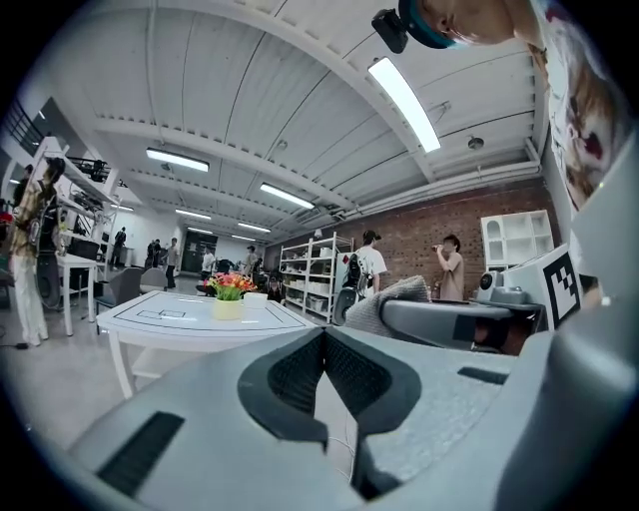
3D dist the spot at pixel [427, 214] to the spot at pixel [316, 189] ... 2.31 m
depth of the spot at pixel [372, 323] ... 0.13 m
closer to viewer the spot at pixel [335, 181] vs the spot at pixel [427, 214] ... The spot at pixel [427, 214]
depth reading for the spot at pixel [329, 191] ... 3.31 m
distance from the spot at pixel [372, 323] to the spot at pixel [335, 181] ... 3.30 m
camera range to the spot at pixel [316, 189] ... 3.10 m
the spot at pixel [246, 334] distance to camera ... 0.45 m
